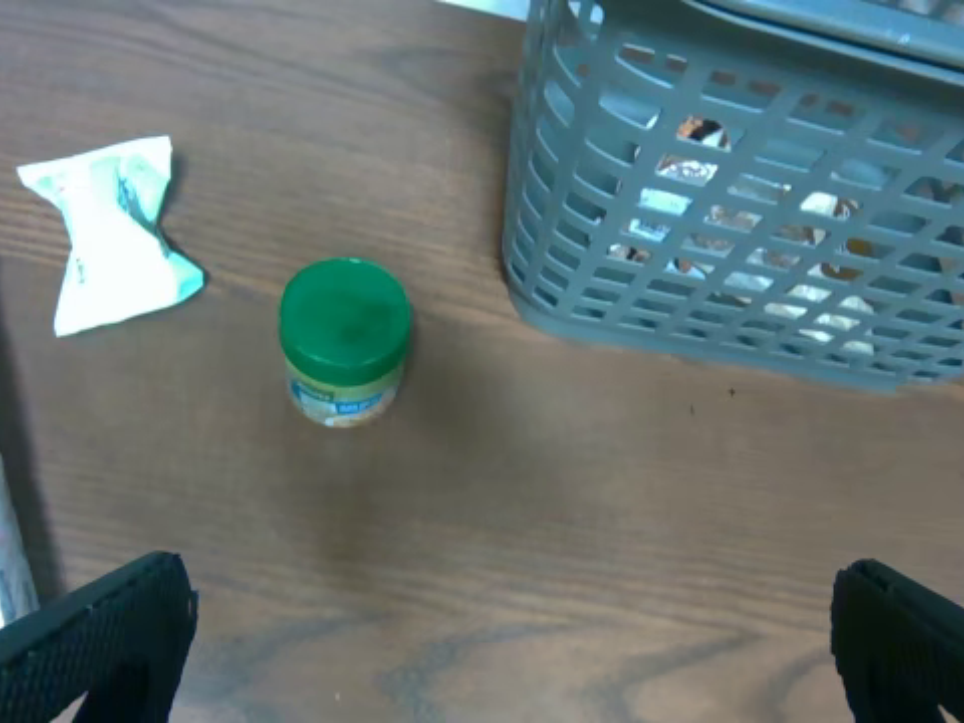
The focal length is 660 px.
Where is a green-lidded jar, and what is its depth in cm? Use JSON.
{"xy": [342, 310], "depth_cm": 33.1}
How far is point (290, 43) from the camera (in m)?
0.527
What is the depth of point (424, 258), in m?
0.458
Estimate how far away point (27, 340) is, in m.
0.366
